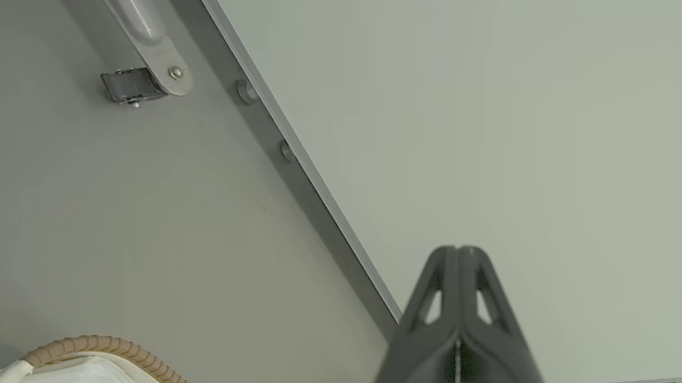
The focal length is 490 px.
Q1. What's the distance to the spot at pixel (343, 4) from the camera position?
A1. 588 mm

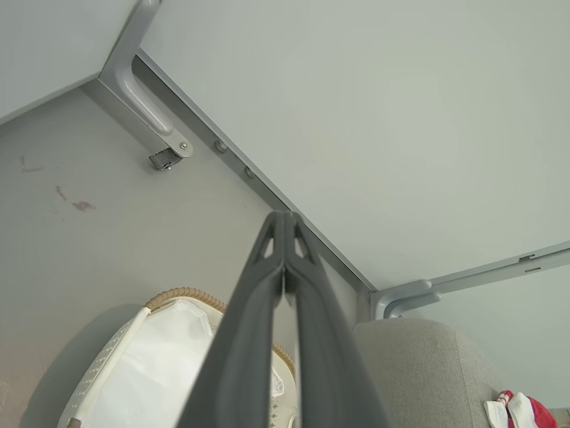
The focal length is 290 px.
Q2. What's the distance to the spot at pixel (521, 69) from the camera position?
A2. 462 mm

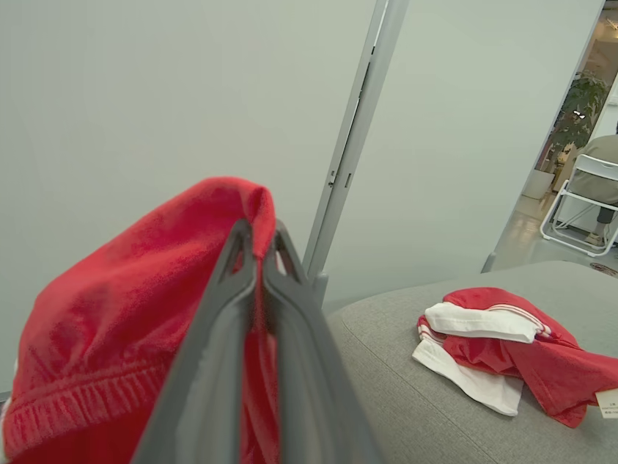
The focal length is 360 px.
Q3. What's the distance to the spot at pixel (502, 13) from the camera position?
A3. 938 mm

